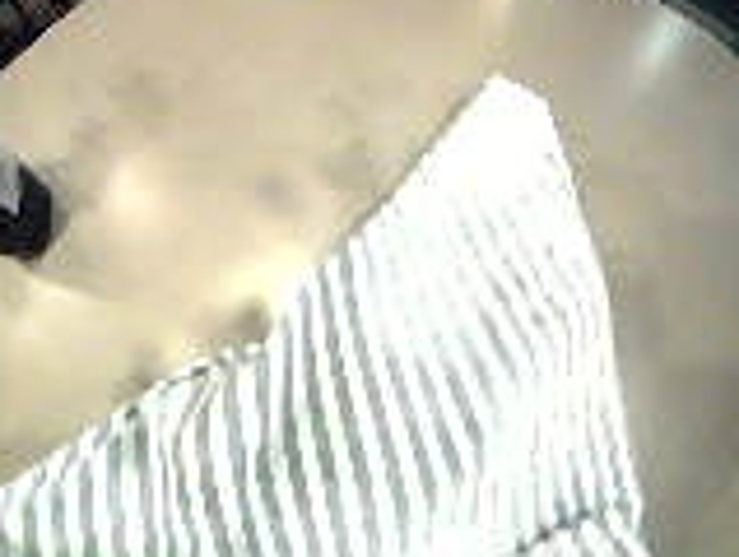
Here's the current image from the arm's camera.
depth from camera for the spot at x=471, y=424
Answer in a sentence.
The camera's distance to the spot at x=471, y=424 comes out to 15.1 cm.
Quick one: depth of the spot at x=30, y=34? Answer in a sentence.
The range from the camera to the spot at x=30, y=34 is 106.6 cm.
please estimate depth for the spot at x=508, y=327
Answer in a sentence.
The range from the camera to the spot at x=508, y=327 is 16.7 cm.
